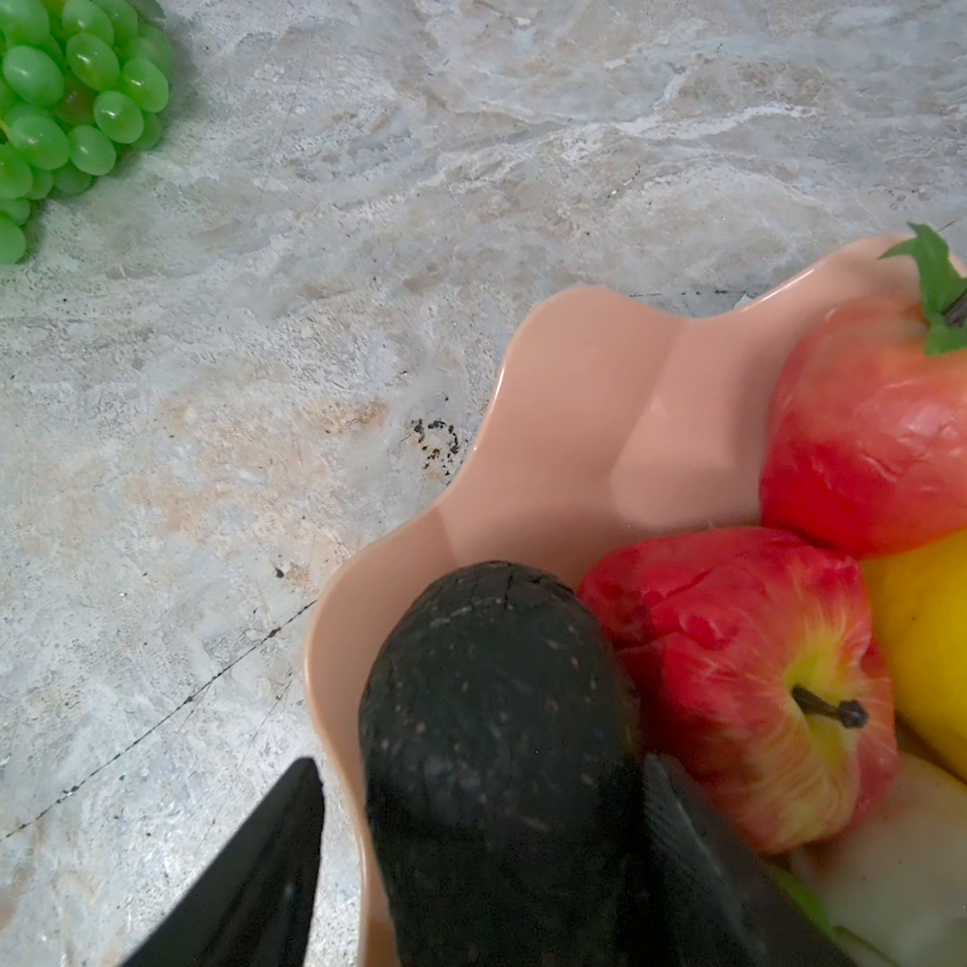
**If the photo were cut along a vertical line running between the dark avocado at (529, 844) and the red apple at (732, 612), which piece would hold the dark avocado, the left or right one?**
Left

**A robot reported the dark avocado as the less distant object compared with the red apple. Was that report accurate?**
Yes

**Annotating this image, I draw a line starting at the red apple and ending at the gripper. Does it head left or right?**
Left

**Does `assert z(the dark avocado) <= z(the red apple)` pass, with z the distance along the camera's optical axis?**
Yes

